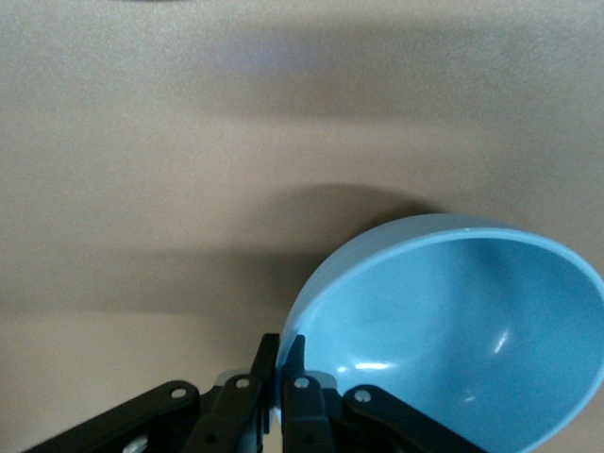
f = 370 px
Q1. how far is it the blue bowl at [453, 329] to the surface at [319, 158]
Measure in cm.
A1. 11.1 cm

Q2. depth check: the surface at [319, 158] vs the surface at [408, 307], which is farther
A2. The surface at [408, 307]

Q3. I need to know if the blue bowl at [453, 329] is closer than 40 cm to the camera. True or false?
A3. True

Q4. Is the surface at [560, 217] less than 30 cm out from the lens? True or false?
A4. True

Q5. Depth of the surface at [248, 418] from the viewer, in cm?
A5. 9.7 cm

